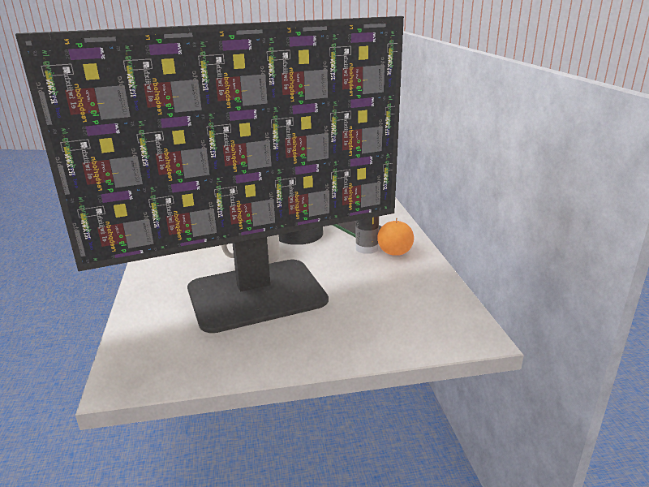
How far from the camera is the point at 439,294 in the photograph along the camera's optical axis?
2.957 ft

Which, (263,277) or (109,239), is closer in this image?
(109,239)

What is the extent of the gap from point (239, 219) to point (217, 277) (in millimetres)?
161

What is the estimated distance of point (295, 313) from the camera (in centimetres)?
85.2

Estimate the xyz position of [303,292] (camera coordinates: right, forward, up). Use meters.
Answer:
(-0.037, 0.895, -0.085)

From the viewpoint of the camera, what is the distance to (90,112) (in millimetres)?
689

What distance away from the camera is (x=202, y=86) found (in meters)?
0.73

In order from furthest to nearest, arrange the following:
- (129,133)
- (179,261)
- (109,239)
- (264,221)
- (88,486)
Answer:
1. (88,486)
2. (179,261)
3. (264,221)
4. (109,239)
5. (129,133)

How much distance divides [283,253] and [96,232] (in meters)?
0.38

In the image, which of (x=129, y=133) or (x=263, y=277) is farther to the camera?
(x=263, y=277)

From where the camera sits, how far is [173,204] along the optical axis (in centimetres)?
78.2

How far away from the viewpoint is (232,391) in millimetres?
695

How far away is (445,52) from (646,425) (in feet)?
3.80

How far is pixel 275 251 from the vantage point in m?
1.01

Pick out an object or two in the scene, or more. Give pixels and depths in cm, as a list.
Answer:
- monitor [219, 145]: 77.1 cm

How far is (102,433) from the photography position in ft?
4.77

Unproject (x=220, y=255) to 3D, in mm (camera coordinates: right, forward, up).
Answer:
(-210, 1045, -24)

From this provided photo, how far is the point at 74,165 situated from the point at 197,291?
11.72 inches
